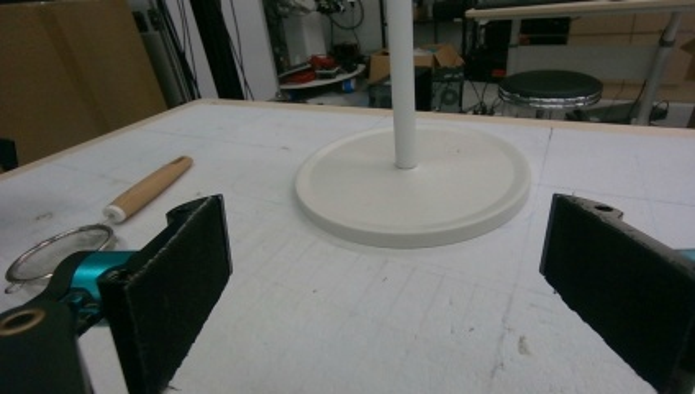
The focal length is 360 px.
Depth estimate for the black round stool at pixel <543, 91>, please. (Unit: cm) Close to 111.0 centimeters.
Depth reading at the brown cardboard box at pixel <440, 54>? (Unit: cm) 248.0 centimeters, roughly.
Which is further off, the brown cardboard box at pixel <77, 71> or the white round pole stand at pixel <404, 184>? Farther: the brown cardboard box
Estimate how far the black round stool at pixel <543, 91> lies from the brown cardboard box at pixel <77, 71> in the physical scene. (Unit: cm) 197.1 centimeters or so.
